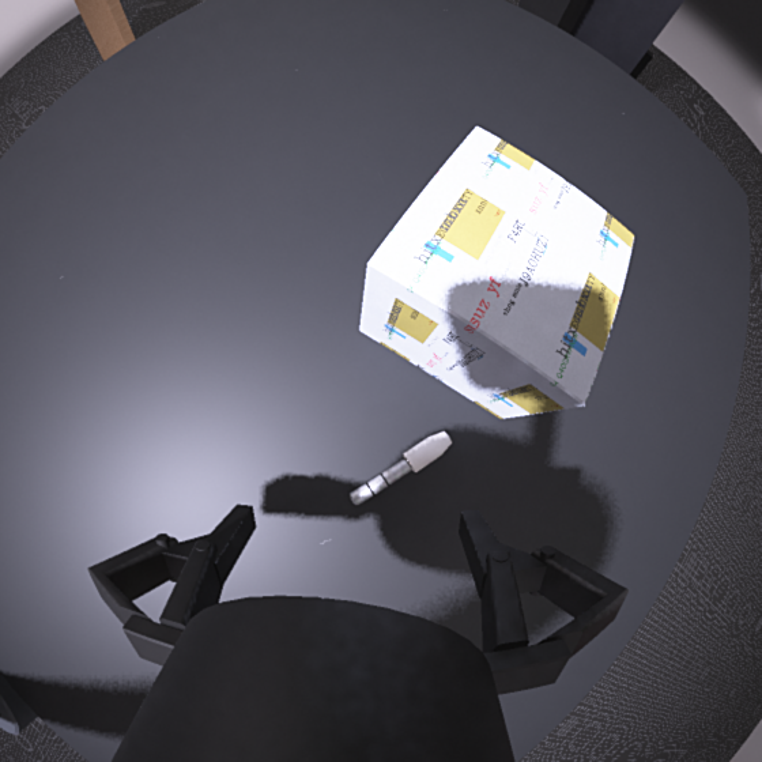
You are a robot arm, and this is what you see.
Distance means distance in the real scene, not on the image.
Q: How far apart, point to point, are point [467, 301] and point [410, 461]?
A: Approximately 8 cm
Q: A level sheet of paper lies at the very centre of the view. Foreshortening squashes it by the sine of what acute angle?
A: Approximately 80°
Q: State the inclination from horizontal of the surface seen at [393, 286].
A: Approximately 89°
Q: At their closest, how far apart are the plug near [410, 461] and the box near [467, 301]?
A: Approximately 2 cm
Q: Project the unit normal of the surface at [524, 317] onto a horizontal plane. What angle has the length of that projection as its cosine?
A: Approximately 90°
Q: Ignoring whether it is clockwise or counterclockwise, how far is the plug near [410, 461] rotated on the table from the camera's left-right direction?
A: Approximately 33°
